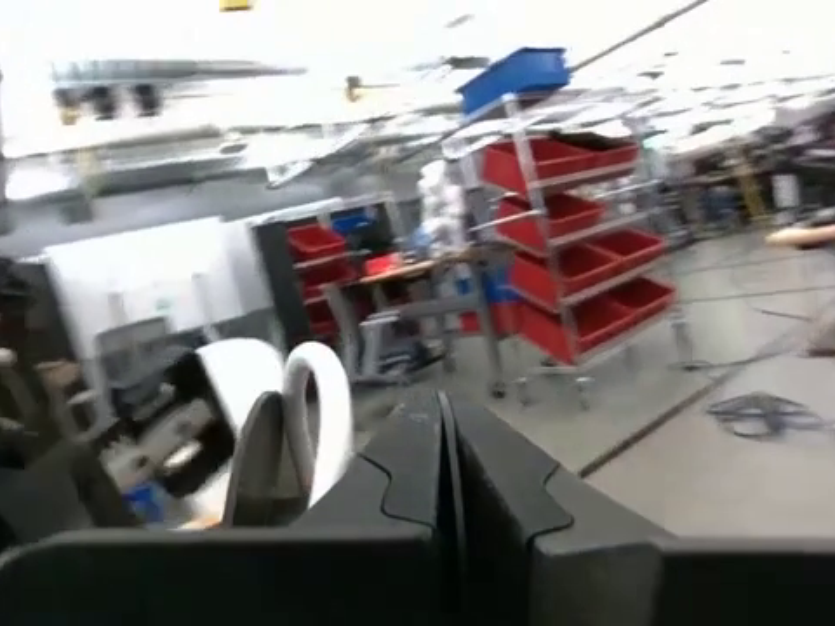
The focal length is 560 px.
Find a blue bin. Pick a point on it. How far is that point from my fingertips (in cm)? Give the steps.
Where the fingertips would meet: at (443, 412), depth ~ 10.9 cm
Blue bin: at (531, 72), depth ~ 292.2 cm
Forward = object depth - fingertip depth = 292.2 - 10.9 = 281.3 cm
Right of the fingertips ~ 73.5 cm
Down from the fingertips ~ -129.5 cm
Distance = sqrt(forward**2 + right**2 + down**2) = sqrt(281.3**2 + 73.5**2 + (-129.5)**2) = 318.3 cm
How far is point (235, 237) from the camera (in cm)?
507.9
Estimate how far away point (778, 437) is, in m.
2.141
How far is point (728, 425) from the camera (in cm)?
237.0
